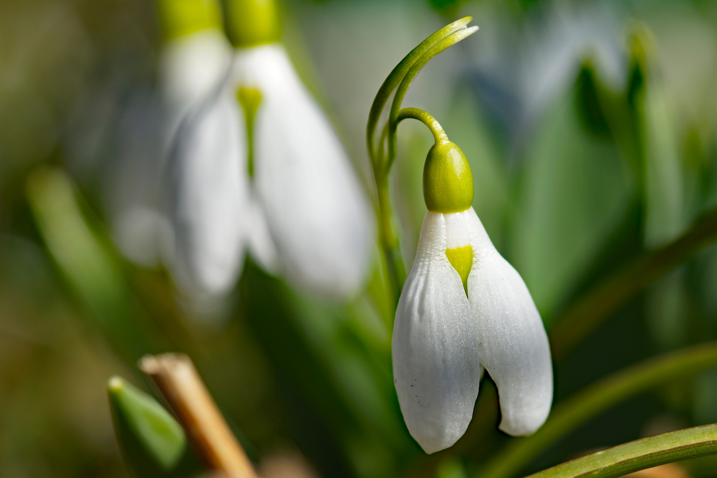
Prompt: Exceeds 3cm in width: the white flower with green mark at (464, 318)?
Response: no

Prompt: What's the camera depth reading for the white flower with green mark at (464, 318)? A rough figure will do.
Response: 8cm

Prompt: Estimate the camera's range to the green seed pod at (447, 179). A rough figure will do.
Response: 8cm

